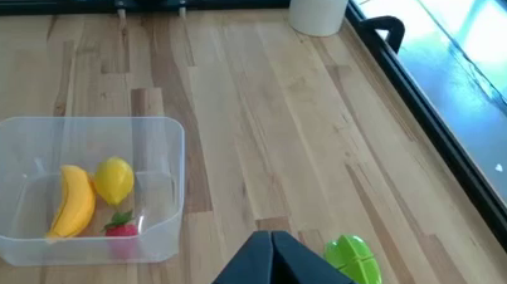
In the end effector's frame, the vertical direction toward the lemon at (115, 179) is down.
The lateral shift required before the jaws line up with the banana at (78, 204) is 172 mm left.
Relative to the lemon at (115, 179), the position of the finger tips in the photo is lower.
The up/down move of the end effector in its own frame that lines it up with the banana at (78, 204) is 118 mm down.
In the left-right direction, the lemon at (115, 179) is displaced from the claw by 138 mm left.
